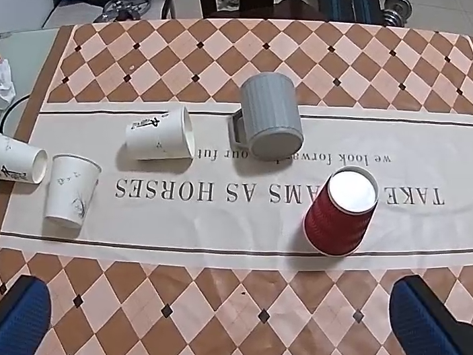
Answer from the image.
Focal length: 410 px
Input: If I want a cropped picture showing the red ribbed paper cup near <340, 215> without the grey mug, should I cut from the left or right side?
(A) right
(B) left
Output: (B) left
Input: Is it accurate to tell a viewer of this photo that the red ribbed paper cup near <340, 215> sits on the right side of the white paper cup near <74, 176>?
(A) yes
(B) no
Output: (A) yes
Input: To decrease the gap between the white paper cup near <74, 176> and the grey mug by moving only the white paper cup near <74, 176>, do I sweep it left or right in the image?
(A) left
(B) right
Output: (B) right
Input: If the screen darkens row by row starting at the bottom, which of the red ribbed paper cup near <340, 215> or the grey mug goes dark first?
(A) the red ribbed paper cup
(B) the grey mug
Output: (A) the red ribbed paper cup
Input: If a waterline drawn on the image rose steadily from its bottom edge, which of the grey mug or the red ribbed paper cup near <340, 215> would it reach first?
(A) the red ribbed paper cup
(B) the grey mug
Output: (A) the red ribbed paper cup
